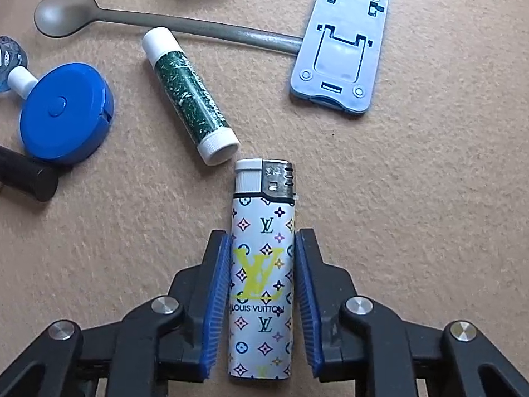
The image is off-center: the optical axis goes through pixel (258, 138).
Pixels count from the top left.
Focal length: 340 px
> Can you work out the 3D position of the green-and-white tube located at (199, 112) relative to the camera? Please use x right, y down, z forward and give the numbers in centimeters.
-2.4, -1.5, 13.2
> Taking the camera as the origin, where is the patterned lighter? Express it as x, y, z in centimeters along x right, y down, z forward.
0.0, 5.0, 11.0
